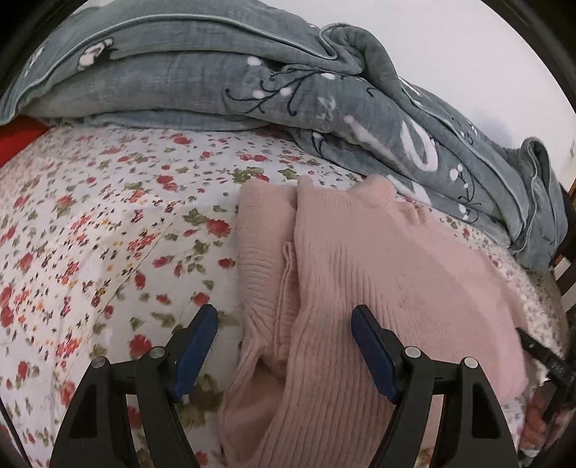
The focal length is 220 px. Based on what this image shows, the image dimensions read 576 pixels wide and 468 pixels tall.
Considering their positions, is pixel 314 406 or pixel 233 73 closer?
pixel 314 406

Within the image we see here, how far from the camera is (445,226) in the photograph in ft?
0.969

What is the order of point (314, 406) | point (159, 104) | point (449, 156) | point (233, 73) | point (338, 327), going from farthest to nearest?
point (449, 156)
point (159, 104)
point (233, 73)
point (338, 327)
point (314, 406)

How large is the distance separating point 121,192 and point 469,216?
54.6 cm

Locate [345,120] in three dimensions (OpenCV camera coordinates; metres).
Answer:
(0.081, -0.172, 0.250)

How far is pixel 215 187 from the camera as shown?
0.663ft

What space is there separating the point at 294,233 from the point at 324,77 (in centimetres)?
23.5

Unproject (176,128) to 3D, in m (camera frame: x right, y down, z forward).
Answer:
(-0.162, -0.183, 0.268)

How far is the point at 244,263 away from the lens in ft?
0.445

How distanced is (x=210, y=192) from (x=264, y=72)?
186mm

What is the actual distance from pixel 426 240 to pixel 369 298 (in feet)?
0.509

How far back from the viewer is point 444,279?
0.161 metres

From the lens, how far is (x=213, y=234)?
161mm

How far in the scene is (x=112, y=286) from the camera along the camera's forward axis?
0.346 ft

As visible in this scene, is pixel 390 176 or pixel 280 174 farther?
pixel 390 176

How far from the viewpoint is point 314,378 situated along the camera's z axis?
8.9cm

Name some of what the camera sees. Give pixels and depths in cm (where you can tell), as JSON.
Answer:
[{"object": "pink ribbed knit sweater", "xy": [378, 274], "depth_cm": 14.1}, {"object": "floral bedsheet", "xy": [90, 234]}, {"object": "rumpled grey quilt", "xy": [216, 79], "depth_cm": 21.1}]

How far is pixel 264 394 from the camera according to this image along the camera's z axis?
0.093m
